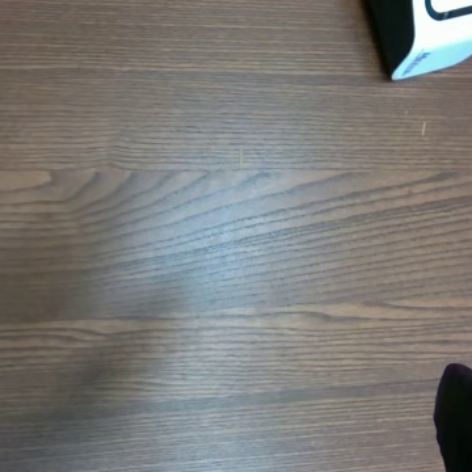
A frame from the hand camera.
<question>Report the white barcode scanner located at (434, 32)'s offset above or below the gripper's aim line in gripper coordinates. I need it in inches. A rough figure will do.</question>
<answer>3 inches up</answer>
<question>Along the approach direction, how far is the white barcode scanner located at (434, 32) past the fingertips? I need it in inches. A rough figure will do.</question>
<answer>12 inches</answer>
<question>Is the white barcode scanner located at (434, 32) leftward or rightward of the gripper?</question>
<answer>right</answer>
